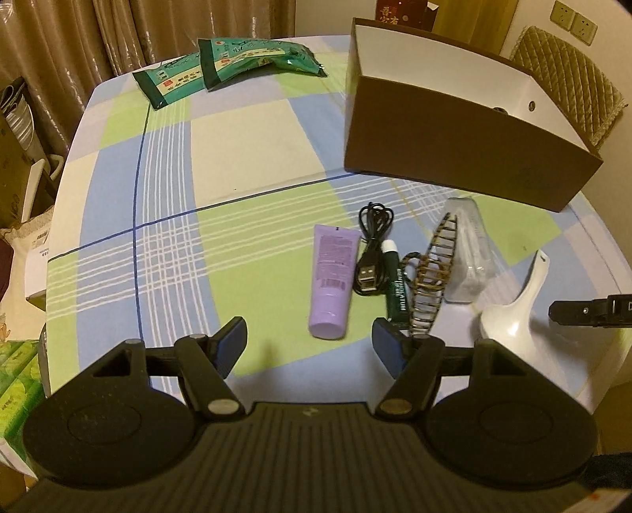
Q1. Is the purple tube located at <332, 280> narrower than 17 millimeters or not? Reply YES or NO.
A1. NO

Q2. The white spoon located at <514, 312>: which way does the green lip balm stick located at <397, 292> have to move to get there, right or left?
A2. Right

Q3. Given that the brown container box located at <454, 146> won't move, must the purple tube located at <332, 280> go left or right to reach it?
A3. Right

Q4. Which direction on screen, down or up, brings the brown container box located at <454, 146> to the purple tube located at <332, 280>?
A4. Down

